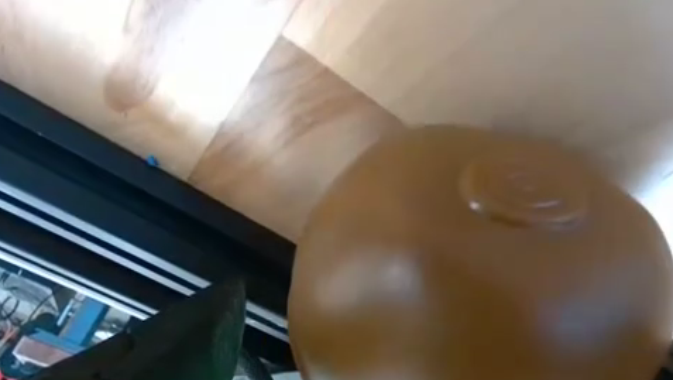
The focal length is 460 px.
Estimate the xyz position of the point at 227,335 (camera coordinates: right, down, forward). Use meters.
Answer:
(-0.022, 0.029, 0.089)

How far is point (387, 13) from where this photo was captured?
0.059m

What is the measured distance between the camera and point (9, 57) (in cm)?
9.0

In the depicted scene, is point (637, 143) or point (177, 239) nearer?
point (637, 143)

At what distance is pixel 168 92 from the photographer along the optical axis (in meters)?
0.084

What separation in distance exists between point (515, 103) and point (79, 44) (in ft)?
0.239

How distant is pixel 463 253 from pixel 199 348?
0.047 metres

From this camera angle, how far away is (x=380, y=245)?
0.066m

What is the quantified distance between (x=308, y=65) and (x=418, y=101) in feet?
0.057

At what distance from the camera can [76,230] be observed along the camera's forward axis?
0.119 metres

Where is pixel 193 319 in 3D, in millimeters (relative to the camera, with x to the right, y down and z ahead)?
(-24, 22, 77)

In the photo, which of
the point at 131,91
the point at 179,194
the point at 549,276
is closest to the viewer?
the point at 549,276

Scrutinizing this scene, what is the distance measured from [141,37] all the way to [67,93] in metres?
0.029

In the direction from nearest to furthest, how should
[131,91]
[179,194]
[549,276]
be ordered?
[549,276], [131,91], [179,194]

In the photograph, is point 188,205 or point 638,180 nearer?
point 638,180

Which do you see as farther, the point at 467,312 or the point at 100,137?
the point at 100,137

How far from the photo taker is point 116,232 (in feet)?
0.373

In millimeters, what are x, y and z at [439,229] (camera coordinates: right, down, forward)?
(14, 6, 63)

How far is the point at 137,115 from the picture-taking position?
92 millimetres

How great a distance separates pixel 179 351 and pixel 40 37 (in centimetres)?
6.1

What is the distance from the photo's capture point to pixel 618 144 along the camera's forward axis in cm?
6.4

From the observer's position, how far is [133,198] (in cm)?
11.6
